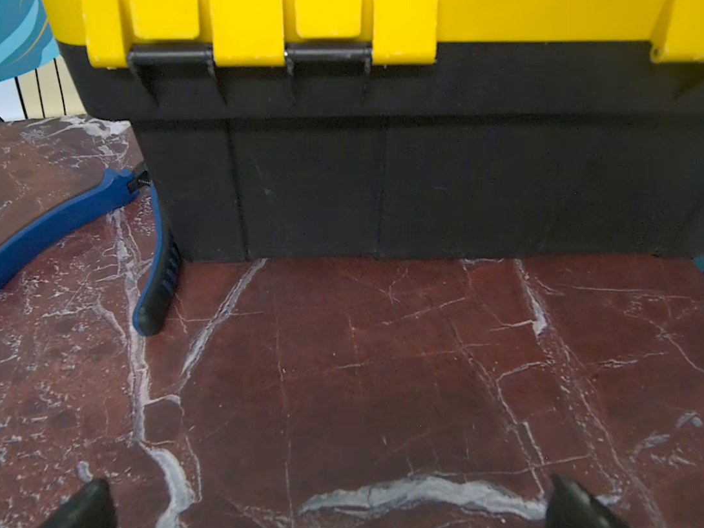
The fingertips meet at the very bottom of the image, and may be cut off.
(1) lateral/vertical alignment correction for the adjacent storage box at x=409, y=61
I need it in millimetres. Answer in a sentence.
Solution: For the TCP to aim directly at the adjacent storage box, the required in-plane correction is 27 millimetres to the right and 75 millimetres up.
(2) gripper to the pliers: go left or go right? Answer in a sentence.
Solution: Relative to my fingers, the pliers are on my left.
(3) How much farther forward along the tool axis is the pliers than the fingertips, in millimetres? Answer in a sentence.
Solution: The forward distance from the fingertips along the gripper's pointing direction to the pliers is 214 millimetres.
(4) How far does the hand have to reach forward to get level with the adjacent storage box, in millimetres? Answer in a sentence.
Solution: The along-axis distance from the fingertips to the adjacent storage box works out to 102 millimetres.
